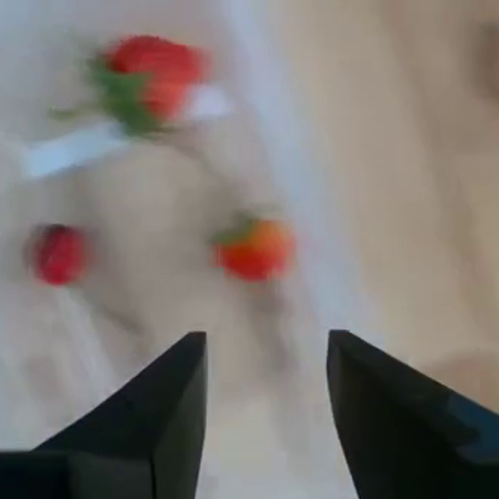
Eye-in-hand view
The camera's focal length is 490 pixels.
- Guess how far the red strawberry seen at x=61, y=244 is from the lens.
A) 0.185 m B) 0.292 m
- A)
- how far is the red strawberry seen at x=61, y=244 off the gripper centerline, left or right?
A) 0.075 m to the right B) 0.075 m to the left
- B)
